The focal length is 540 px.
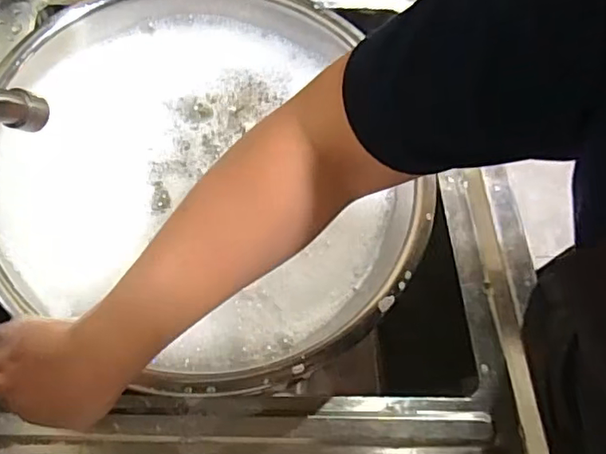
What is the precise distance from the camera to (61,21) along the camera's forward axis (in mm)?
531

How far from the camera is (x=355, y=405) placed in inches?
19.72

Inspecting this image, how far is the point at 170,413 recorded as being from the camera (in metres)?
0.46

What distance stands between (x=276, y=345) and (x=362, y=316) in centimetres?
7.6

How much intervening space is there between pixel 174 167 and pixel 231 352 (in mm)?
197

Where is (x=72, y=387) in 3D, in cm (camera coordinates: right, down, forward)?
(-16.4, 11.4, 36.8)

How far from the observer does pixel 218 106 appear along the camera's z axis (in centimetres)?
58.3

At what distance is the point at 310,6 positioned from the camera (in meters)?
0.58

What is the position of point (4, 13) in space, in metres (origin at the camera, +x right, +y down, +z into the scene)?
(-0.357, -0.258, 0.582)

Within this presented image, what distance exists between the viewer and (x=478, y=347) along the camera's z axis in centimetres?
54.7

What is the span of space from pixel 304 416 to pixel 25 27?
0.53 metres

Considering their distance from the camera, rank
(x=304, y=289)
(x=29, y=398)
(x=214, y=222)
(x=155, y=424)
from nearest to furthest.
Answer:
1. (x=214, y=222)
2. (x=29, y=398)
3. (x=155, y=424)
4. (x=304, y=289)

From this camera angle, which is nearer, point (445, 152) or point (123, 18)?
point (445, 152)

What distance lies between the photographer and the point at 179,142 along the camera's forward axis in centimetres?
55.3

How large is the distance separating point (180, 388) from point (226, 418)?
0.07m

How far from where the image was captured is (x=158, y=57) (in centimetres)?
57.8

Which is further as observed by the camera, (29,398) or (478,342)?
(478,342)

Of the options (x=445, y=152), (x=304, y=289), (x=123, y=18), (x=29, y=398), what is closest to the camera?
(x=445, y=152)

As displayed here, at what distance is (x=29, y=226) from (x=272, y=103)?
0.29 m

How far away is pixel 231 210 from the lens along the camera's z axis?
34.2cm

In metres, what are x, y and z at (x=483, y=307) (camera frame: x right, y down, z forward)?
(0.161, 0.072, 0.560)

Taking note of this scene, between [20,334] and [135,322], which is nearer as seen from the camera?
[135,322]

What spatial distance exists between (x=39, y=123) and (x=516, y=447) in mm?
462
